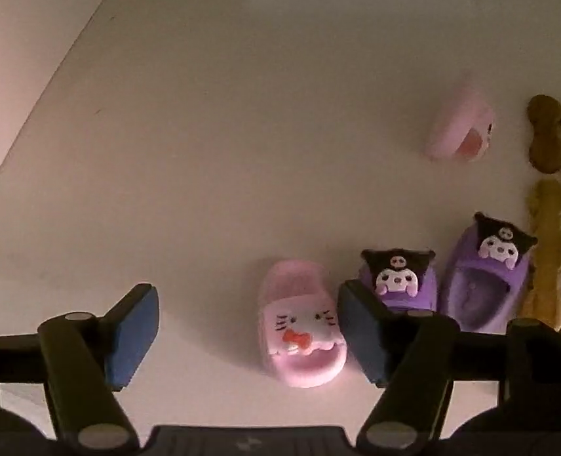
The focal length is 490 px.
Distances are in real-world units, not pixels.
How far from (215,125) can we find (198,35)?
0.244 ft

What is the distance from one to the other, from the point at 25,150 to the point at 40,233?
0.06 metres

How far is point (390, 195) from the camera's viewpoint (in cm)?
20.4

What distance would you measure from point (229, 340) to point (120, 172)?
0.345ft

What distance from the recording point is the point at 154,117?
0.818 ft

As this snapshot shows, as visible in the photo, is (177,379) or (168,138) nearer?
(177,379)

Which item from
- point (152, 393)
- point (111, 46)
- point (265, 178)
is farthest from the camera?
point (111, 46)

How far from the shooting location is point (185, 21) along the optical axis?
0.28 meters

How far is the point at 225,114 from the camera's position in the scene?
24.1 centimetres

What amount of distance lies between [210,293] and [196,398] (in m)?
0.04

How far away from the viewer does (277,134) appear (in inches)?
9.05

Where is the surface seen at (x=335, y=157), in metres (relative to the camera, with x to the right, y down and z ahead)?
(0.025, -0.032, 0.218)

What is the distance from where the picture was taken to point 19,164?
0.25 metres

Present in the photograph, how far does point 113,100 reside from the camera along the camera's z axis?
0.860 feet

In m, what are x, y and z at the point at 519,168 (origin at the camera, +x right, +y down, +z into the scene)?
(0.107, -0.024, 0.199)

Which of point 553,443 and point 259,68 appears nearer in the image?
point 553,443

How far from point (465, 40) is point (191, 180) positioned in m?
0.16

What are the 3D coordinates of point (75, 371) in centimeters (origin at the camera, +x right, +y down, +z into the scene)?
(-3.3, 2.4, 7.4)

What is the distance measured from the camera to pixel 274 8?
273 millimetres

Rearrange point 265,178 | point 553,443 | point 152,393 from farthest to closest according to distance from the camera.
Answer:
point 265,178, point 152,393, point 553,443

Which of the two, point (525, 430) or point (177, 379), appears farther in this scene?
point (177, 379)

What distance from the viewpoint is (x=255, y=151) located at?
228mm

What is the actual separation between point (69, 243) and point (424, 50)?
0.21 m
